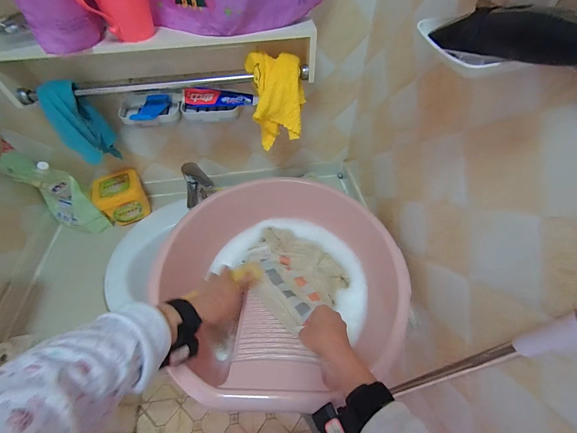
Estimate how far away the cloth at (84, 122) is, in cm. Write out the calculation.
Edges: (40, 85), (101, 161)
Actual span ≈ 21.4 cm
Apparent span = sqrt((101 - 40)^2 + (161 - 85)^2) = 97 px
Focal length ≈ 270 px
Depth = focal length * actual span / apparent span = 270 * 21.4 / 97 = 59.6 cm
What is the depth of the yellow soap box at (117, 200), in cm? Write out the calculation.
Edges: (109, 173), (130, 224)
Actual span ≈ 15.8 cm
Apparent span = sqrt((130 - 109)^2 + (224 - 173)^2) = 55 px
Depth = focal length * actual span / apparent span = 270 * 15.8 / 55 = 77.6 cm
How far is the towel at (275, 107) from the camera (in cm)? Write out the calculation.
Edges: (253, 51), (269, 150)
Actual span ≈ 21.3 cm
Apparent span = sqrt((269 - 253)^2 + (150 - 51)^2) = 100 px
Depth = focal length * actual span / apparent span = 270 * 21.3 / 100 = 57.5 cm
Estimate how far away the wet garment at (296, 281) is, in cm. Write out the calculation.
Edges: (262, 231), (334, 306)
Actual span ≈ 23.6 cm
Apparent span = sqrt((334 - 262)^2 + (306 - 231)^2) = 104 px
Depth = focal length * actual span / apparent span = 270 * 23.6 / 104 = 61.3 cm
